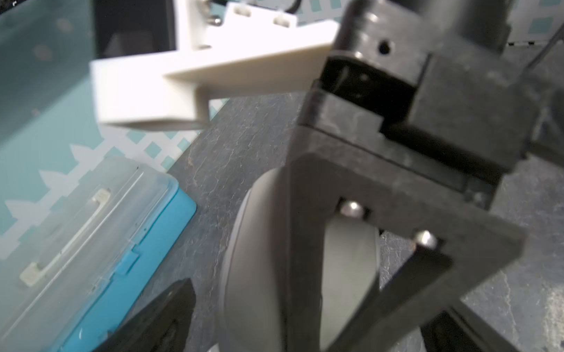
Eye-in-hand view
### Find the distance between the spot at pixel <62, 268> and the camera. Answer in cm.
32.1 centimeters

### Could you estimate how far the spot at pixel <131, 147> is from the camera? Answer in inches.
21.8 inches

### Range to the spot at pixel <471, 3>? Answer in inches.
2.4 inches

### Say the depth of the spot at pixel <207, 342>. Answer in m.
0.323 meters

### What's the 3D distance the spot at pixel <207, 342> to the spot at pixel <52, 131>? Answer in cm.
44.4 centimeters

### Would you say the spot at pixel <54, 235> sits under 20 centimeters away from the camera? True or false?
False

